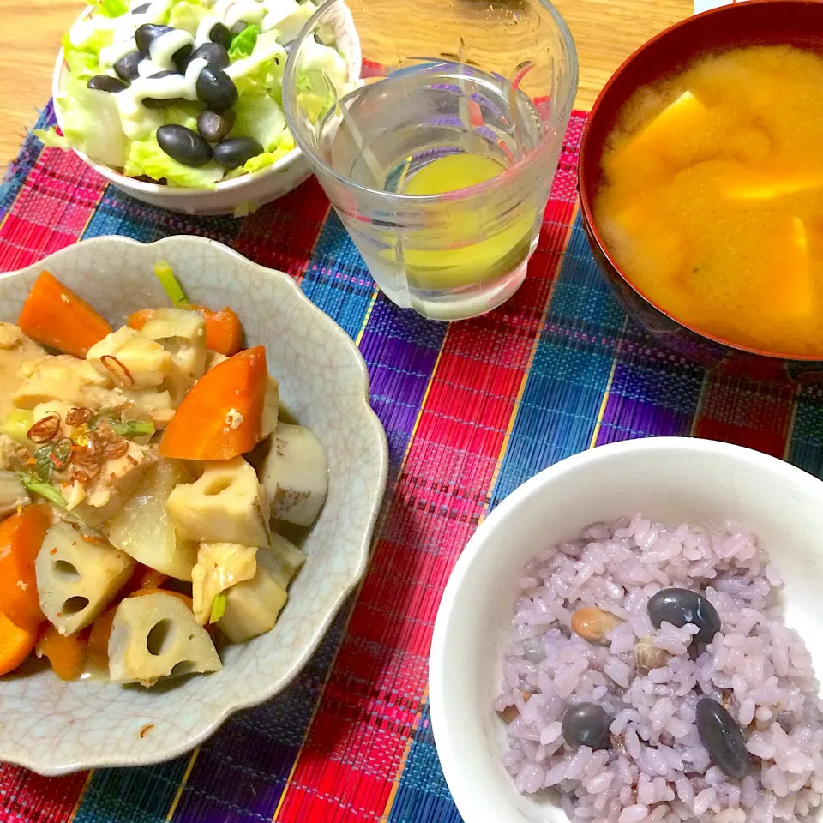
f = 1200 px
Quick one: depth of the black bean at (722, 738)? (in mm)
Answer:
274 millimeters
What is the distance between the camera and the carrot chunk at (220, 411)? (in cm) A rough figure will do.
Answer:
31 centimeters
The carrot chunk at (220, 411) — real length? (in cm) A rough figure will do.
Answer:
4 centimeters
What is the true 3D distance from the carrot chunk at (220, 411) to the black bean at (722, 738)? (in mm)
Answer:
147 millimeters
